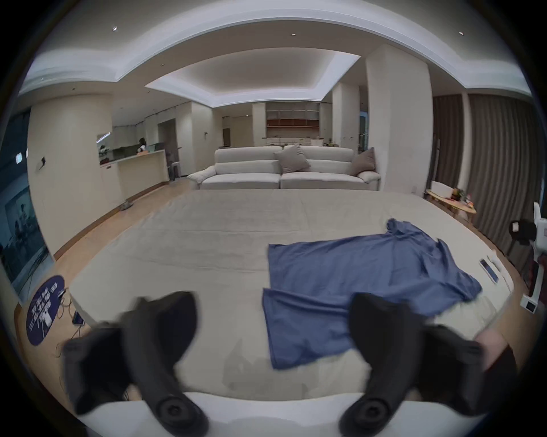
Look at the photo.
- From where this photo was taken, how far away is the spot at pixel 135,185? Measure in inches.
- 109.2 inches.
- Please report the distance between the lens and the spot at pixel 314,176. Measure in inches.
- 81.0 inches.
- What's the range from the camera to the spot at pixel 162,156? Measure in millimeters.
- 3454 millimeters.
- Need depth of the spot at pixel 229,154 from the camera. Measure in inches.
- 99.2 inches.
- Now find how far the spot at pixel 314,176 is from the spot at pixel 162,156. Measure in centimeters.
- 395.2 centimeters.
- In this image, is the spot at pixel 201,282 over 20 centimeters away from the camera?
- Yes.
